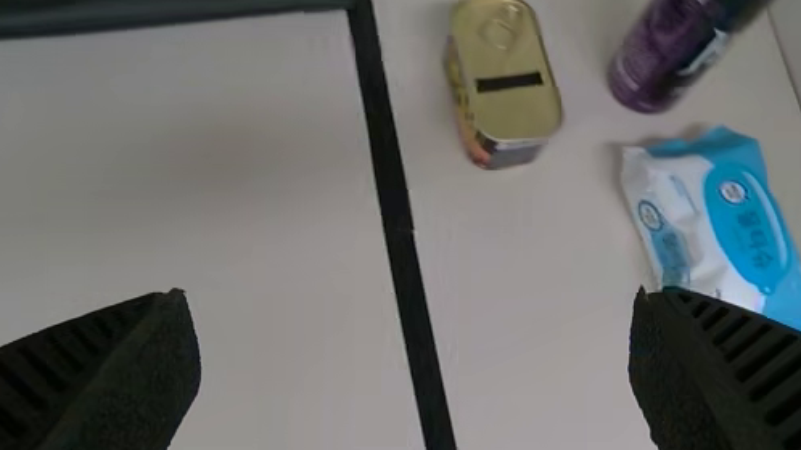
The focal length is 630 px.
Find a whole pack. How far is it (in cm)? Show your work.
Location: (731, 229)
Opposite edges: (650, 264), (783, 220)
Apparent span = √((783 - 650)² + (264 - 220)²) = 140 px
Physical span ≈ 8.3 cm
Depth = focal length × physical span / apparent span = 630 × 8.3 / 140 = 37.4 cm
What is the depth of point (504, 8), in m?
0.40
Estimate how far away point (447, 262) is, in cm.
40.3
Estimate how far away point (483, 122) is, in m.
0.38
